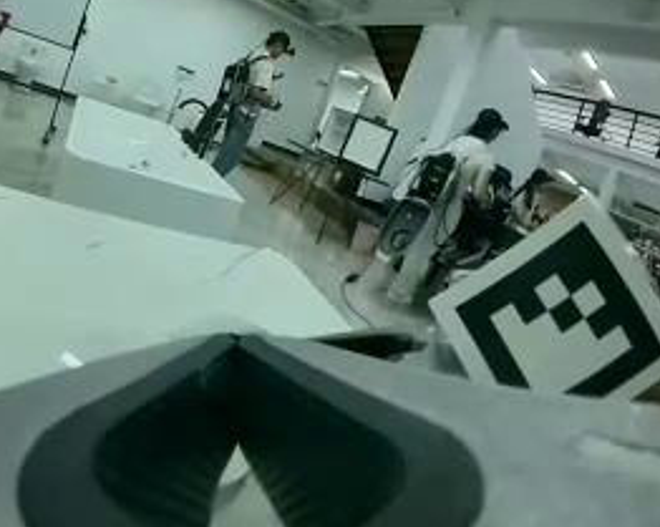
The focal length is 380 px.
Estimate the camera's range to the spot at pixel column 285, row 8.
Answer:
approx. 3.98 m
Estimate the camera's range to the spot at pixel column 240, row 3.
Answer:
approx. 4.10 m
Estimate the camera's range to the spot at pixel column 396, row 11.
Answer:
approx. 3.77 m
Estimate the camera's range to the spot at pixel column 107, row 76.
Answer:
approx. 3.76 m
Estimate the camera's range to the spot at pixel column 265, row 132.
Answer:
approx. 4.33 m
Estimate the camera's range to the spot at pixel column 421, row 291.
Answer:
approx. 3.54 m
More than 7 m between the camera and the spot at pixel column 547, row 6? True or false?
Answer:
false
